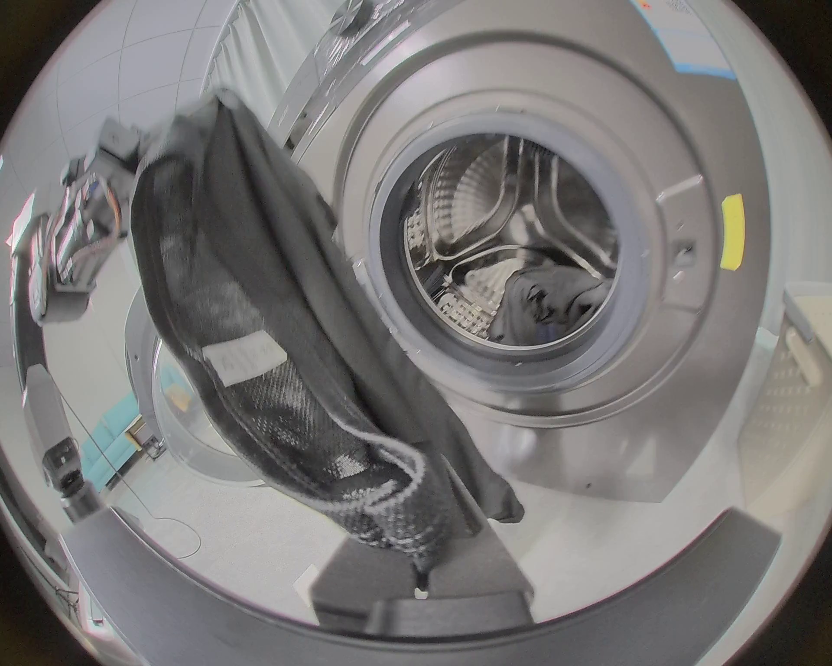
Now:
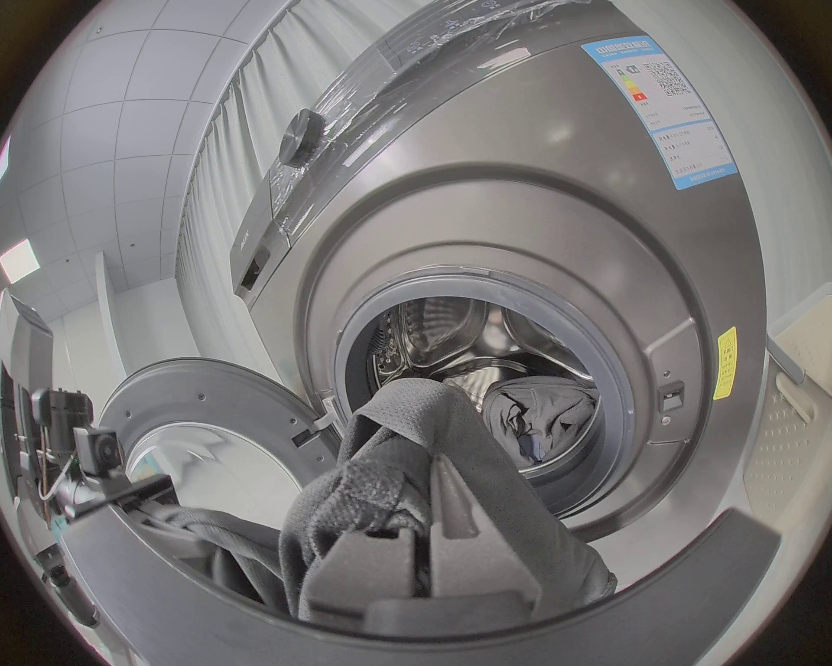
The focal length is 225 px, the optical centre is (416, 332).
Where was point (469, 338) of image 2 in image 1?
[494, 229]
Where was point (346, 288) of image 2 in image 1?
[388, 138]
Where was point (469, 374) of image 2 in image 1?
[492, 266]
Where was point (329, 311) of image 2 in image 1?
[369, 164]
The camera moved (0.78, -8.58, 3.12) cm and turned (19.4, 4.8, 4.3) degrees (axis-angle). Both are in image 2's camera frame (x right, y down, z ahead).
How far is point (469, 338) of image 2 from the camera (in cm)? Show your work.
In image 1: (494, 229)
Lens distortion: too large to triangulate
Estimated depth ≈ 48.3 cm
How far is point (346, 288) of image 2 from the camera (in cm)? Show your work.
In image 1: (388, 138)
Lens distortion: too large to triangulate
Estimated depth ≈ 21.9 cm
